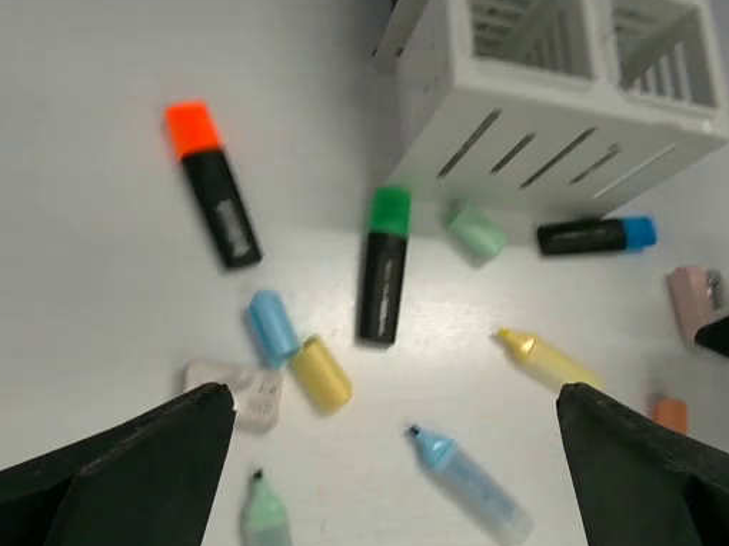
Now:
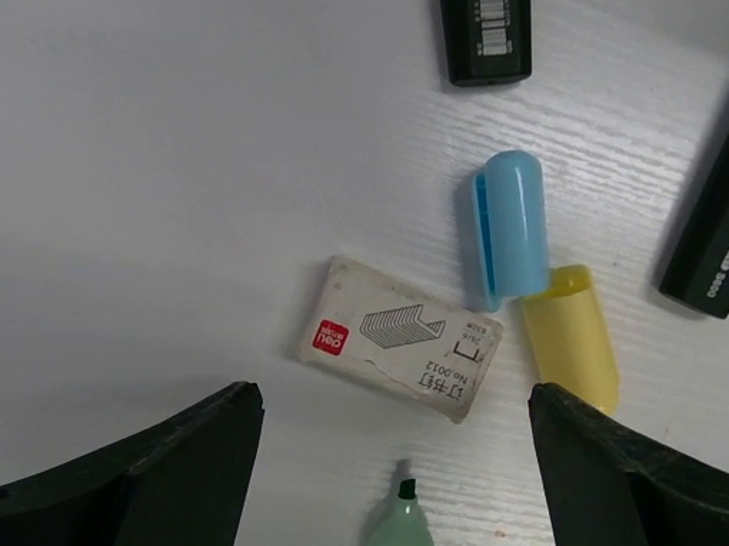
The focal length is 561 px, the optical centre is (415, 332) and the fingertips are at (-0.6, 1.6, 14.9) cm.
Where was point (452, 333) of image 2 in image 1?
[257, 382]
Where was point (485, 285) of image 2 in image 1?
[268, 356]
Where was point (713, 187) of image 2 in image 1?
[365, 286]
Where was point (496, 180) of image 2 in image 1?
[260, 304]
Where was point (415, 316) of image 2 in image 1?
[236, 377]
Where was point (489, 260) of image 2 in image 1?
[267, 344]
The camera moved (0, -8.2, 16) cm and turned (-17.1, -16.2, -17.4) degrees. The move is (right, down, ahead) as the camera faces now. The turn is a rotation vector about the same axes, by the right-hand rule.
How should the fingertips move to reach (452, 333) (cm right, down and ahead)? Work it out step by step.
Same point in image 1: (257, 382)
Lens distortion: small
Corrected for the turn = (257, 382) rotated by (17.1, 16.2, 17.4) degrees = (434, 190)
Disparity in y = 190 - 333 = -143 px
Pixels from centre = 190 - 332 = -142 px
Depth = (focal length * move down - pixels from centre * move ahead) / disparity = (561 * (-8.2) - (-142) * 16) / (-143) = (-4600.2 - (-2272)) / (-143) = -2328.2 / (-143) = 16.3 cm
Right of the camera = (x - centre x) * depth / focal length = (452 - 415) * 16.3 / 561 = 1.1 cm
Down from the camera = (y - centre y) * depth / focal length = (333 - 332) * 16.3 / 561 = 0.0 cm
Offset = (right, down, depth) - fingertips = (1.1, 0.0, 16.3) - (-0.6, 1.6, 14.9) = (1.7, -1.6, 1.4) cm
Between the fingers? no
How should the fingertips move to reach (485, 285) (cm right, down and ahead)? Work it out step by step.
Same point in image 1: (268, 356)
Lens distortion: small
Corrected for the turn = (268, 356) rotated by (17.1, 16.2, 17.4) degrees = (451, 167)
Disparity in y = 167 - 285 = -118 px
Pixels from centre = 167 - 332 = -165 px
Depth = (focal length * move down - pixels from centre * move ahead) / disparity = (561 * (-8.2) - (-165) * 16) / (-118) = (-4600.2 - (-2640)) / (-118) = -1960.2 / (-118) = 16.6 cm
Right of the camera = (x - centre x) * depth / focal length = (485 - 415) * 16.6 / 561 = 2.1 cm
Down from the camera = (y - centre y) * depth / focal length = (285 - 332) * 16.6 / 561 = -1.4 cm
Offset = (right, down, depth) - fingertips = (2.1, -1.4, 16.6) - (-0.6, 1.6, 14.9) = (2.7, -3.0, 1.7) cm
Between the fingers? no
